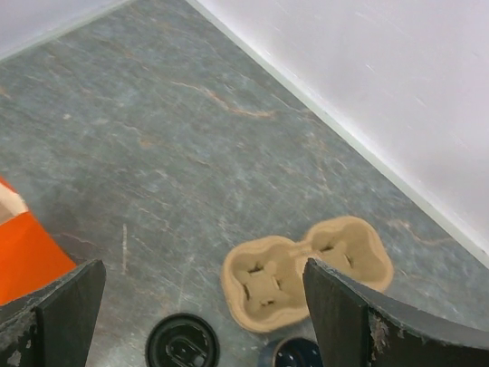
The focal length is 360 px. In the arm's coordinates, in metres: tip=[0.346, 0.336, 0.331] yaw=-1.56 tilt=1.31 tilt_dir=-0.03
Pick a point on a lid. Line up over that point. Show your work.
Lid: at (183, 349)
Where the gripper would land: (171, 342)
Gap right in the image ≈ 0.014 m
Gap up in the image ≈ -0.007 m
Image right, in the arm's axes = (cos(yaw), sin(yaw)) = (cos(-1.56), sin(-1.56)) = (0.011, -1.000)
Image up, in the arm's axes = (-sin(yaw), cos(yaw)) = (1.000, 0.011)
Move = gap right × image right + gap up × image up = 0.014 × (0.011, -1.000) + (-0.007) × (1.000, 0.011) = (-0.007, -0.014) m
New position = tip + move = (0.346, 0.336) + (-0.007, -0.014) = (0.339, 0.322) m
Distance to move = √((-0.007)² + (-0.014)²) = 0.016 m
Lined up before moving (within 0.02 m)? 0.016 < 0.02, so yes
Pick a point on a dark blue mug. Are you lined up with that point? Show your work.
Dark blue mug: at (289, 362)
Where the gripper would land: (171, 342)
Gap right in the image ≈ 0.129 m
Gap up in the image ≈ -0.023 m
Image right, in the arm's axes = (cos(yaw), sin(yaw)) = (cos(-1.56), sin(-1.56)) = (0.011, -1.000)
Image up, in the arm's axes = (-sin(yaw), cos(yaw)) = (1.000, 0.011)
Move = gap right × image right + gap up × image up = 0.129 × (0.011, -1.000) + (-0.023) × (1.000, 0.011) = (-0.022, -0.129) m
New position = tip + move = (0.346, 0.336) + (-0.022, -0.129) = (0.324, 0.207) m
Distance to move = √((-0.022)² + (-0.129)²) = 0.131 m
Lined up (within 0.02 m)? 0.131 ≥ 0.02, so no
